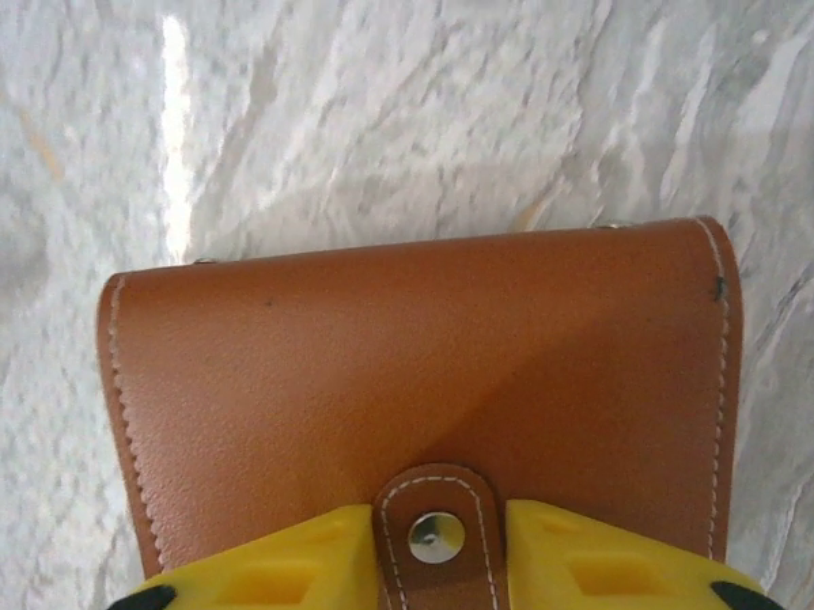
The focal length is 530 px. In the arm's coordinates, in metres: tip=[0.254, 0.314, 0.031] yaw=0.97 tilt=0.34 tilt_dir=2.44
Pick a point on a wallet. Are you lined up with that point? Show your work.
Wallet: pixel (557, 363)
Where the gripper would land: (442, 527)
Offset right in the picture: about 0.018 m
Offset up in the picture: about 0.030 m
Picture right, in the arm's axes = (cos(yaw), sin(yaw)) = (cos(0.97), sin(0.97)) = (0.565, 0.825)
Picture up, in the arm's axes = (-sin(yaw), cos(yaw)) = (-0.825, 0.565)
Move = offset right * picture right + offset up * picture up = 0.018 * (0.565, 0.825) + 0.030 * (-0.825, 0.565) = (-0.015, 0.032) m
New position = tip + move = (0.254, 0.314) + (-0.015, 0.032) = (0.239, 0.346) m
Length of the move = sqrt((-0.015)^2 + 0.032^2) = 0.035 m
Lined up (within 0.02 m)? 0.035 >= 0.02, so no
